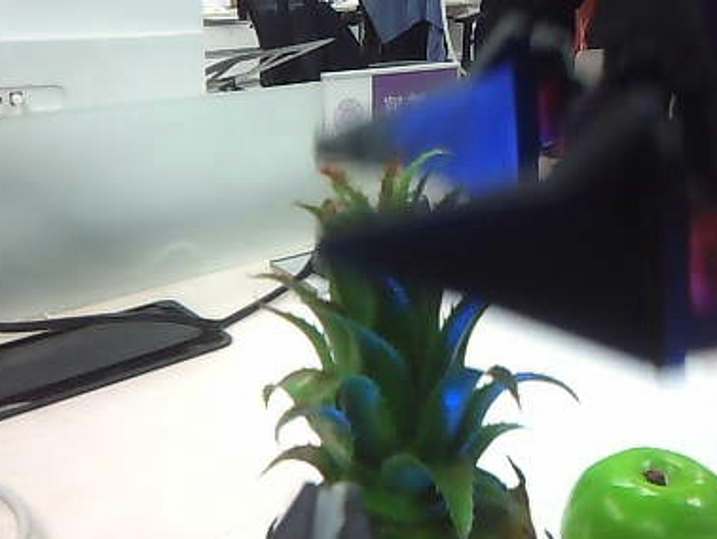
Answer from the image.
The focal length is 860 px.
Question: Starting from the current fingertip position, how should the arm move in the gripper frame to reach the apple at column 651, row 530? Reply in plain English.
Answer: Measured from the fingertips in the gripper frame, the apple at column 651, row 530 lies 10.2 cm right, 21.6 cm down and 16.3 cm forward.

